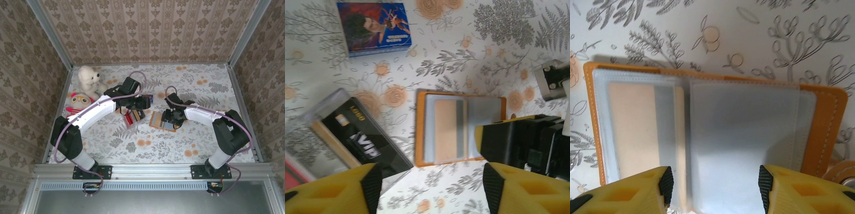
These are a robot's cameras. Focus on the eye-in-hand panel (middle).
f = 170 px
Q: What's farther from the viewpoint: the surface at column 487, row 73 or the red card at pixel column 294, row 176?
A: surface at column 487, row 73
Q: Guess how far the surface at column 338, row 111 is from the lens. Report lengths in inches.
A: 6.0
Q: distance from camera to the holder at pixel column 419, row 133? Report lengths in inches.
A: 9.3
